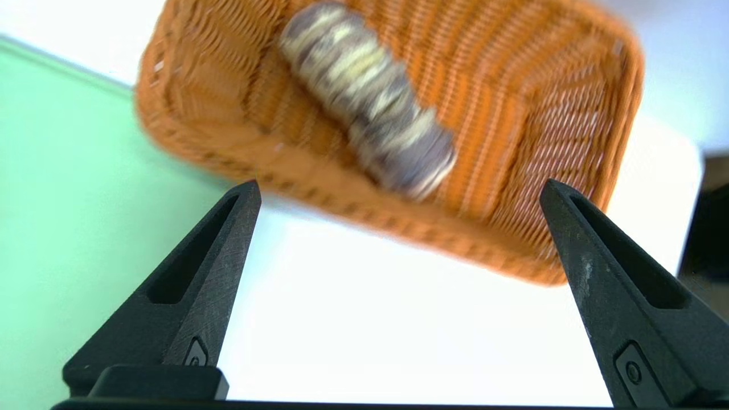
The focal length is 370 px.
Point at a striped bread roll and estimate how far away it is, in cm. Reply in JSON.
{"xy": [350, 73], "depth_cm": 24.9}
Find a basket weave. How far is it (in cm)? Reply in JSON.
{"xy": [525, 66], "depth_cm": 30.0}
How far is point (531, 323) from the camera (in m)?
0.33
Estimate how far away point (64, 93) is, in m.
0.26
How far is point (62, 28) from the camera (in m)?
0.26
